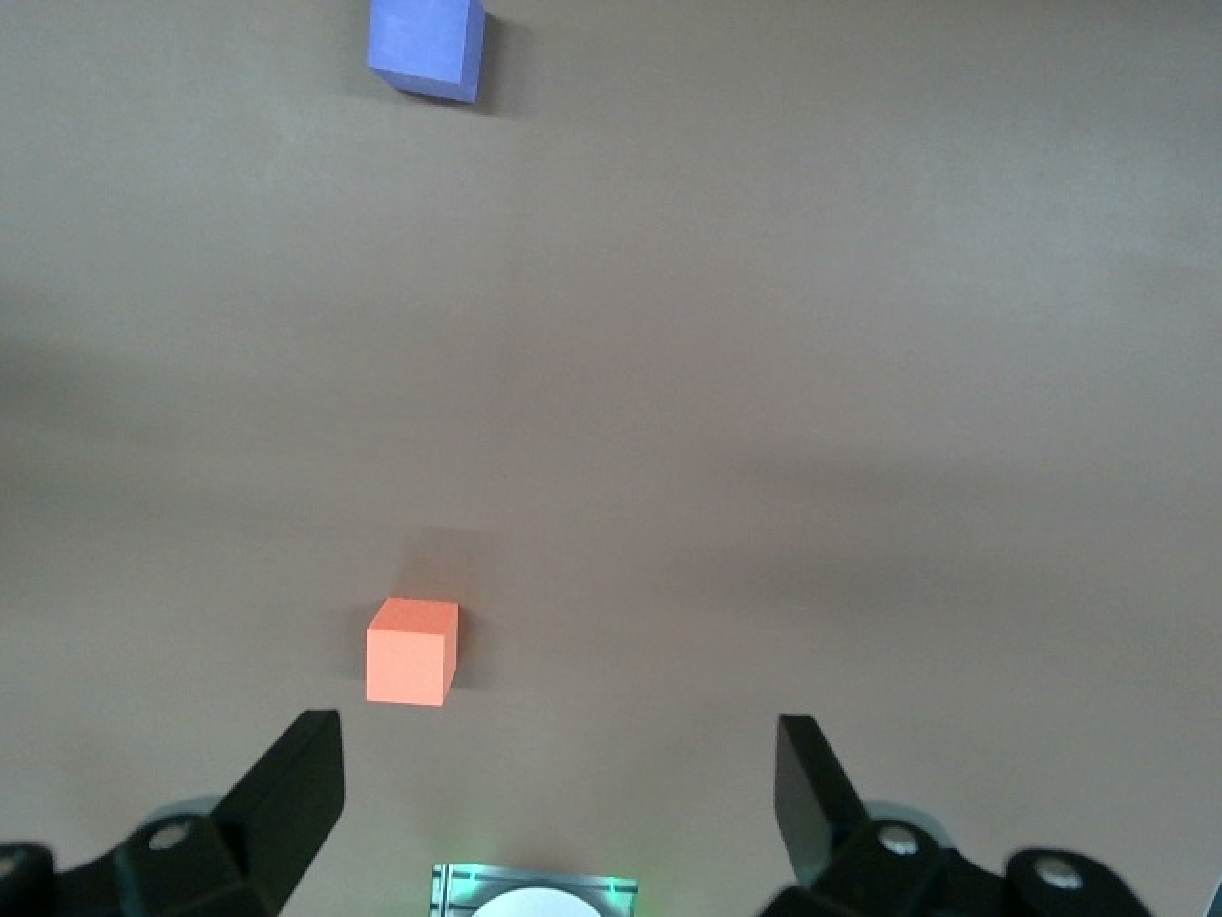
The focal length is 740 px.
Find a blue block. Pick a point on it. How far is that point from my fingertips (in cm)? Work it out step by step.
Where the fingertips would meet: at (567, 730), depth ≈ 16.4 cm
Blue block: at (426, 42), depth ≈ 46.1 cm
Ahead = object depth - fingertip depth = 46.1 - 16.4 = 29.7 cm
Right of the fingertips ≈ -10.8 cm
Down from the fingertips ≈ -32.3 cm
Straight-line distance = √(ahead² + right² + down²) = √(29.7² + (-10.8)² + (-32.3)²) = 45.2 cm
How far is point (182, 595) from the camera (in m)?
0.62
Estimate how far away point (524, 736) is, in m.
0.66
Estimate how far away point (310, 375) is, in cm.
57.2
